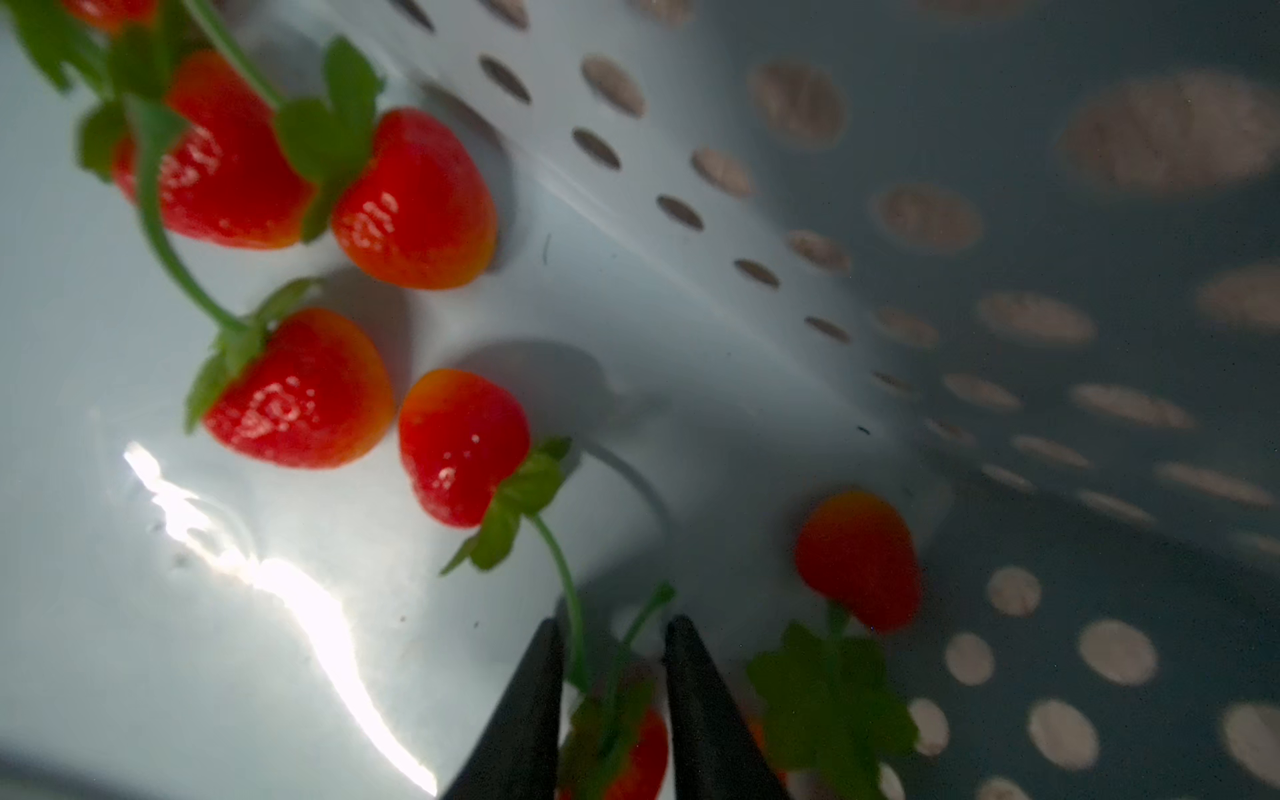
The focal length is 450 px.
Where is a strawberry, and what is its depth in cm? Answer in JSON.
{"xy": [855, 554], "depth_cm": 8.9}
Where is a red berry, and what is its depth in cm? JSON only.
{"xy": [464, 426], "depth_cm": 7.4}
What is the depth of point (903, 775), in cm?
8.7
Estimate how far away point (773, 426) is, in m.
0.093
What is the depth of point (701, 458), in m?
0.091
